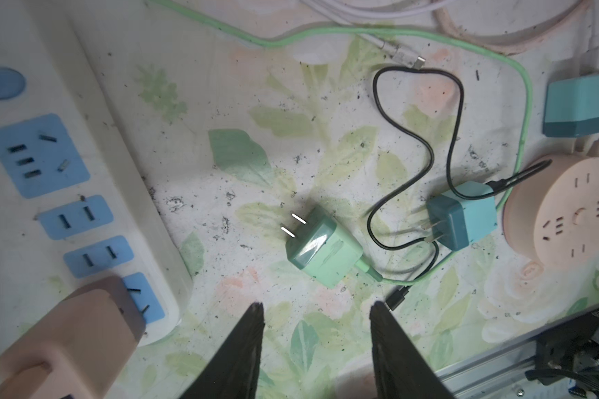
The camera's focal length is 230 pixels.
The approach depth from the fingertips to the teal charger located at x=461, y=215 is about 9.0 centimetres.
Taken left-right from the claw, the green plug located at x=325, y=253 is located 0.6 centimetres right.
From the hand's current position, the round pink socket located at x=567, y=207 is to the right.
The off-center distance of the white power strip located at x=111, y=164 from the gripper centerline is 11.4 centimetres left.
Aiming the tool tip at the pink plug located at x=78, y=335 without moving forward requires 10.8 centimetres left and 1.7 centimetres down.
The arm's lateral step to align the jaws with the teal charger located at x=461, y=215 is 11.5 centimetres right.
The remaining forward travel before the fingers are even with the green plug located at x=325, y=253 is 6.6 centimetres.
